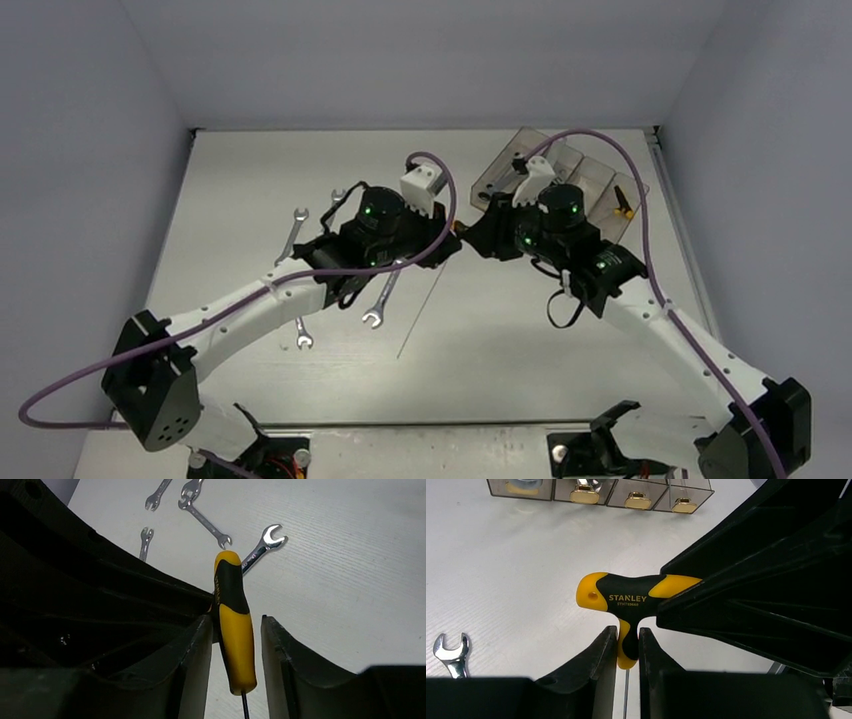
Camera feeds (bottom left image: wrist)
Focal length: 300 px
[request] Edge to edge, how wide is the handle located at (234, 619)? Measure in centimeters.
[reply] 1.5
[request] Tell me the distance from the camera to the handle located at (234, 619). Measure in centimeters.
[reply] 13.5
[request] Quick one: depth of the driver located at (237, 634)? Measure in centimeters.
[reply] 13.1
